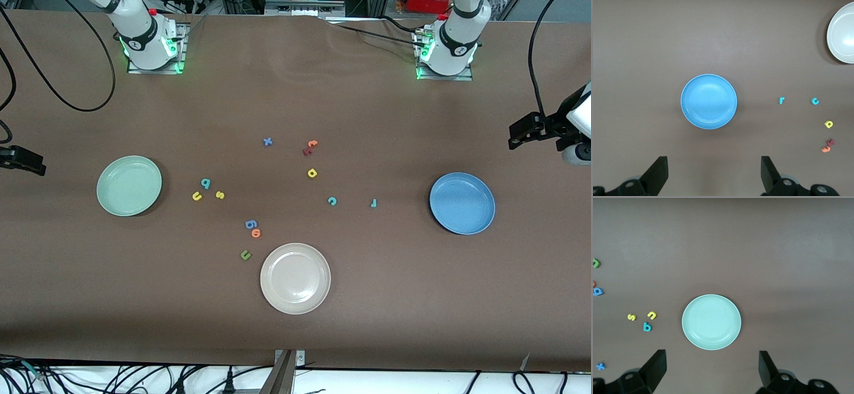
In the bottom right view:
Could you tell me whether the green plate at <711, 321> would fit into a gap 0.11 m wide?
nope
